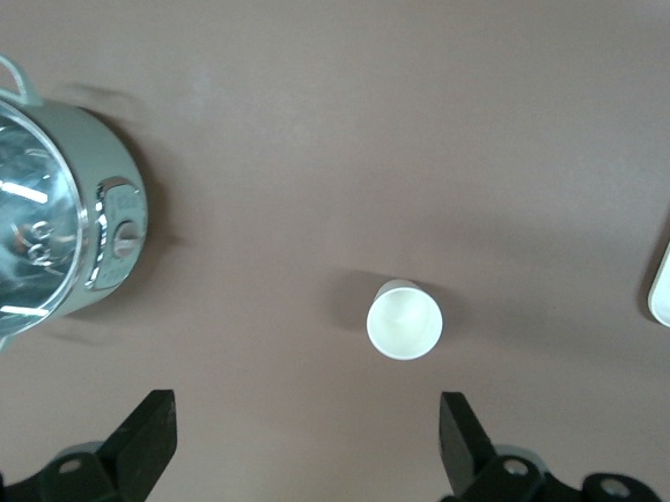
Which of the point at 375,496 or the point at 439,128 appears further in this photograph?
the point at 375,496

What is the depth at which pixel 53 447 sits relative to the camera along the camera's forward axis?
62.1 centimetres

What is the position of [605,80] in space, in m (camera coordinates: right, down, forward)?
(0.295, -0.186, 0.482)

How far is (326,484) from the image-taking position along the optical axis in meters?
0.598

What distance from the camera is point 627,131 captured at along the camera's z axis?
0.489 meters

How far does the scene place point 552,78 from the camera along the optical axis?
485mm

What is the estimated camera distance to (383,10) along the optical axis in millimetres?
486

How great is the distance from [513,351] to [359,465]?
0.816 ft

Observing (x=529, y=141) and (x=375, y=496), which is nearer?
(x=529, y=141)

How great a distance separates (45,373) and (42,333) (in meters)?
0.056

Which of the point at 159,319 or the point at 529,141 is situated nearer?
the point at 529,141

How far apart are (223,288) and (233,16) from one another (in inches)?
12.49

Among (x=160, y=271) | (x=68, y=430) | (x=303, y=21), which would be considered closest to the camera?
(x=303, y=21)

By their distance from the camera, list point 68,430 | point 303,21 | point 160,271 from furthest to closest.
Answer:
point 68,430 → point 160,271 → point 303,21

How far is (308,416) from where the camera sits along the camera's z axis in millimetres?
582

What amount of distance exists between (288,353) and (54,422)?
1.138ft

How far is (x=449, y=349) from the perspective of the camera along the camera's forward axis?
551mm

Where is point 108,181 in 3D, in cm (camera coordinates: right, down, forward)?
(-22.9, -7.1, 45.0)

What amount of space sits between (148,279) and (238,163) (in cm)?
18.8

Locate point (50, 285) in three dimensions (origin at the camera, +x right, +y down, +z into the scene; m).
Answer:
(-0.312, 0.037, 0.489)

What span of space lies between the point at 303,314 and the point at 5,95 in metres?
0.378

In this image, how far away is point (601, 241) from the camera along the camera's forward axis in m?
0.512

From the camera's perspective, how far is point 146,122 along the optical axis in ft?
1.733
